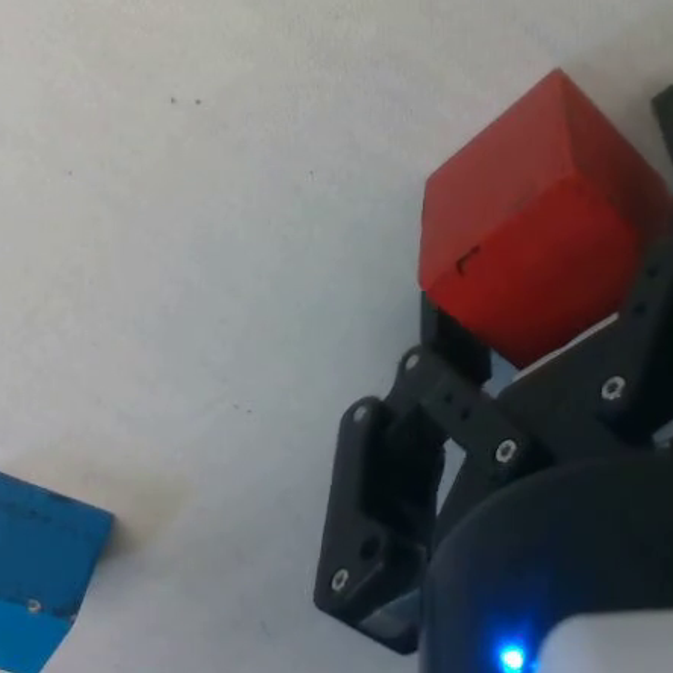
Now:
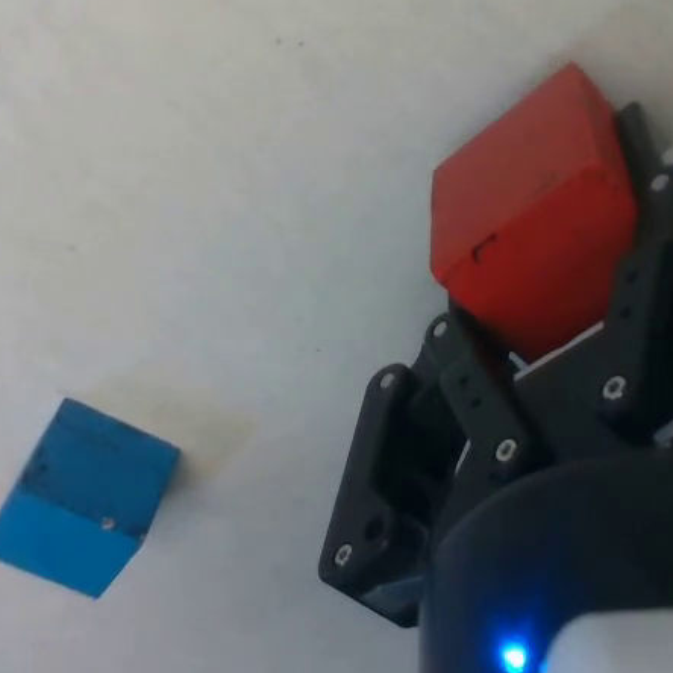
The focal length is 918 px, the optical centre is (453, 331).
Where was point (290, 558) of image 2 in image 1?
[241, 617]
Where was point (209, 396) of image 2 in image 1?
[141, 462]
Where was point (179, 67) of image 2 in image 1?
[75, 132]
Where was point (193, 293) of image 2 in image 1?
[113, 360]
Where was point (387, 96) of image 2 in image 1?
[304, 155]
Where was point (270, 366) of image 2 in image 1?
[203, 430]
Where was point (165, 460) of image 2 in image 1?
[99, 527]
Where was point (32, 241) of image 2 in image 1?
out of view
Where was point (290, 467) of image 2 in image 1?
[233, 529]
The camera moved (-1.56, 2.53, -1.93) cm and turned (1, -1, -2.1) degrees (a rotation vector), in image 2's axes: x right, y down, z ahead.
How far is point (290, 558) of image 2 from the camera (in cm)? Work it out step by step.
In image 1: (241, 617)
Lens distortion: small
With the camera's turn undone = (241, 617) rotated by (-1, 1, 2.1) degrees = (246, 626)
Parallax in y = 626 - 558 = 68 px
Pixels from centre = 626 - 331 = 295 px
Depth = (focal length × move down - pixels from centre × move ahead) / parallax = (918 × 2.53 - 295 × (-1.93)) / 68 = (2322.54 - (-569.35)) / 68 = 2891.89 / 68 = 42.5 cm
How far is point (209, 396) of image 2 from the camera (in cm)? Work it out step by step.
In image 1: (141, 462)
Lens distortion: small
With the camera's turn undone = (141, 462) rotated by (-1, 1, 2.1) degrees = (153, 466)
Parallax in y = 466 - 396 = 70 px
Pixels from centre = 466 - 331 = 135 px
Depth = (focal length × move down - pixels from centre × move ahead) / parallax = (918 × 2.53 - 135 × (-1.93)) / 70 = (2322.54 - (-260.55)) / 70 = 2583.09 / 70 = 36.9 cm
